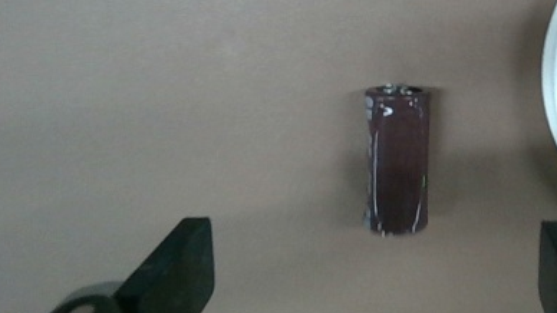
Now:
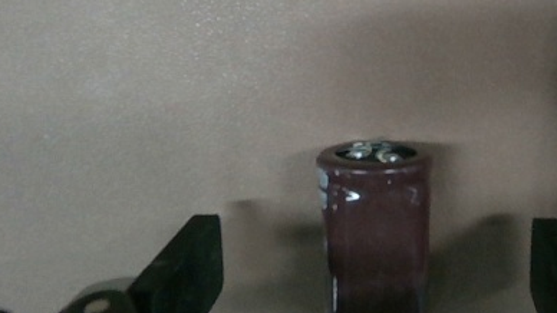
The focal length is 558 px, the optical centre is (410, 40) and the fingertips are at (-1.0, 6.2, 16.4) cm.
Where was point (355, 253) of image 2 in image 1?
[387, 144]
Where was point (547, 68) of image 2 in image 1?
[502, 44]
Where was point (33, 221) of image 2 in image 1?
[188, 129]
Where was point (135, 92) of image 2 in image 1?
[252, 53]
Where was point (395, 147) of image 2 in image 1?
[410, 87]
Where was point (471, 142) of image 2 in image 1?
[455, 88]
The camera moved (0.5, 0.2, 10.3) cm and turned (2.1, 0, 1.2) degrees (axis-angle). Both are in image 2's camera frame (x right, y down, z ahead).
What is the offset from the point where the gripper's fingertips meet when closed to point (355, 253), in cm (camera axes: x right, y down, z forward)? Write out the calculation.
Match in image 1: (387, 144)
Lens distortion: small
Without the rotation = (387, 144) rotated by (-2.1, 0, -1.2) degrees = (389, 166)
Shift in y = 166 - 253 = -87 px
Pixels from centre = 166 - 40 = 126 px
Depth = (focal length * move down - pixels from centre * move ahead) / shift = (558 * 0.2 - 126 * 10.3) / (-87) = (111.6 - 1297.8) / (-87) = -1186.2 / (-87) = 13.6 cm
Right of the camera = (x - centre x) * depth / focal length = (355 - 410) * 13.6 / 558 = -1.3 cm
Down from the camera = (y - centre y) * depth / focal length = (253 - 40) * 13.6 / 558 = 5.2 cm
Offset = (right, down, depth) - fingertips = (-1.3, 5.2, 13.6) - (-1.0, 6.2, 16.4) = (-0.3, -1.0, -2.8) cm
Between the fingers? maybe
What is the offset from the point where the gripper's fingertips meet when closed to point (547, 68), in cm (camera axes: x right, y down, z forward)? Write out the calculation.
Match in image 1: (502, 44)
Lens distortion: small
Without the rotation = (502, 44) rotated by (-2.1, 0, -1.2) degrees = (502, 63)
Shift in x = 502 - 547 = -45 px
Pixels from centre = 502 - 410 = 92 px
Depth = (focal length * move right - pixels from centre * move ahead) / shift = (558 * 0.5 - 92 * 10.3) / (-45) = (279 - 947.6) / (-45) = -668.6 / (-45) = 14.9 cm
Right of the camera = (x - centre x) * depth / focal length = (547 - 410) * 14.9 / 558 = 3.7 cm
Down from the camera = (y - centre y) * depth / focal length = (68 - 40) * 14.9 / 558 = 0.7 cm
Offset = (right, down, depth) - fingertips = (3.7, 0.7, 14.9) - (-1.0, 6.2, 16.4) = (4.7, -5.5, -1.5) cm
Between the fingers? no
